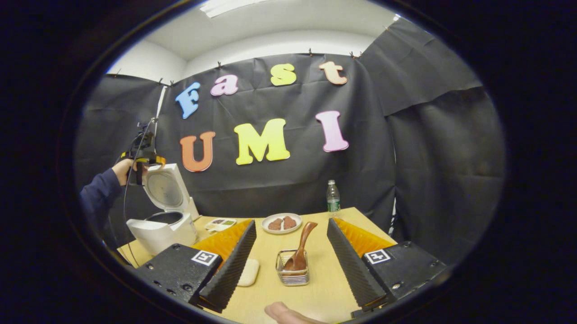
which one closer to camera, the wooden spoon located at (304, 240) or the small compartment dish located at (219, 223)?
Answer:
wooden spoon
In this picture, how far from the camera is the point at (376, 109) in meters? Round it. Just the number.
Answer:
0.87
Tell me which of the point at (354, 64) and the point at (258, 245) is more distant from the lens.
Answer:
point at (354, 64)
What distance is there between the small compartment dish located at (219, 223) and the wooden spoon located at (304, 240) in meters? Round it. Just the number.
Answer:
0.59
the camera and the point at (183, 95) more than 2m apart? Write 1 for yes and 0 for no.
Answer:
0
